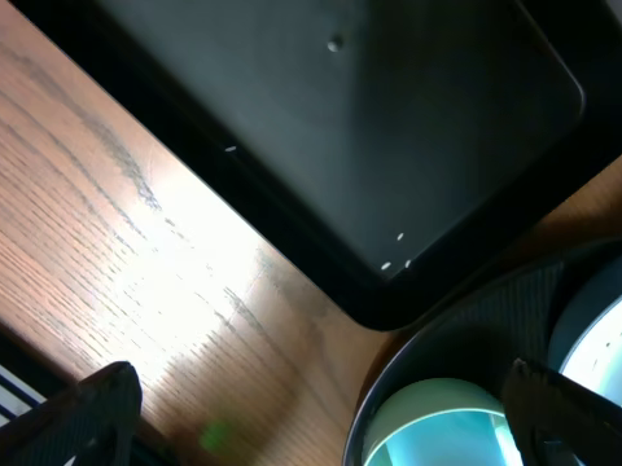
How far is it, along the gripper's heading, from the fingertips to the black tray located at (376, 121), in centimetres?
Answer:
Approx. 17.4 centimetres.
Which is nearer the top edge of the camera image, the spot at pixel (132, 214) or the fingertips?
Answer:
The spot at pixel (132, 214).
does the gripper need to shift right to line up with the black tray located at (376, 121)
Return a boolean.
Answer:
True
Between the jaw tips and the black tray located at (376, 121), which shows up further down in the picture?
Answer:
The jaw tips.
